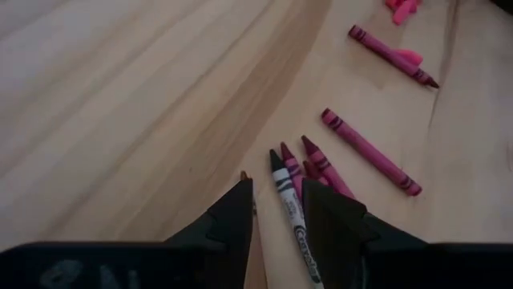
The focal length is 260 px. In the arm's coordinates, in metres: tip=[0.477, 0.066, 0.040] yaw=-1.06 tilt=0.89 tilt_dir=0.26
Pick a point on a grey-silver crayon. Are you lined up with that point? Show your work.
Grey-silver crayon: pixel (292, 218)
Spot straight below the gripper: (258, 213)
Offset right in the image: about 0.020 m
Offset up in the image: about -0.002 m
Image right, in the arm's axes = (cos(yaw), sin(yaw)) = (cos(-1.06), sin(-1.06)) = (0.489, -0.872)
Image up, in the arm's axes = (-sin(yaw), cos(yaw)) = (0.872, 0.489)
Move = offset right * image right + offset up * image up = 0.020 * (0.489, -0.872) + (-0.002) * (0.872, 0.489) = (0.008, -0.018) m
Target = tip + move = (0.477, 0.066) + (0.008, -0.018) = (0.485, 0.048) m
Length of the move = sqrt(0.008^2 + (-0.018)^2) = 0.01970 m
Lined up (within 0.02 m)? 0.01970 < 0.02, so yes
